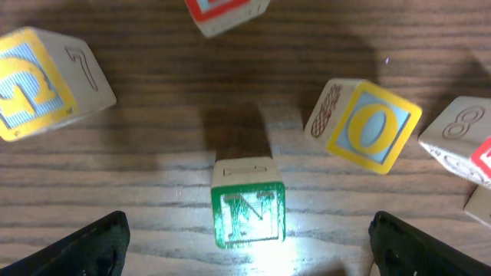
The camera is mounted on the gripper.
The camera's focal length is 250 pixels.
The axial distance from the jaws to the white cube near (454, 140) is 1 inch.
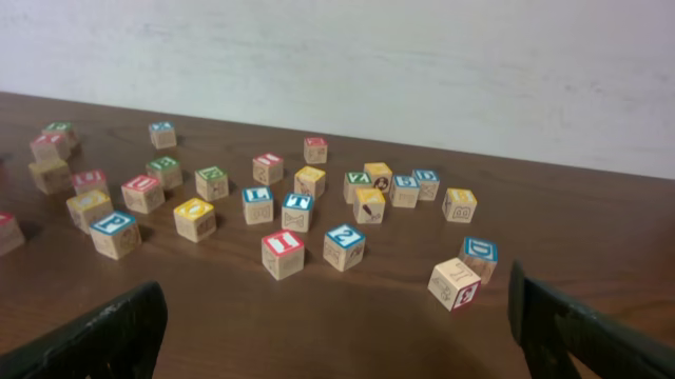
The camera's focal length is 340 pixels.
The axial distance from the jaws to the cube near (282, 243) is 8 inches.
